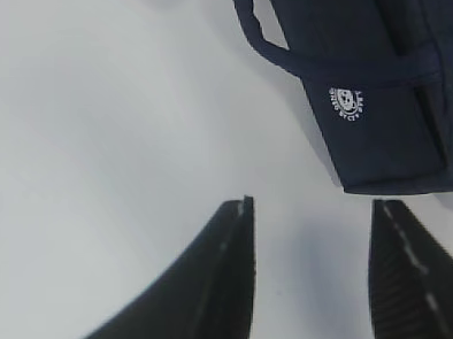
In gripper coordinates, the offset from the fingertips to the bag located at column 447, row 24 is 6.9 centimeters right, 0.6 centimeters up and 18.0 centimeters forward.
The gap from the gripper tips to the white logo is around 22.2 centimeters.
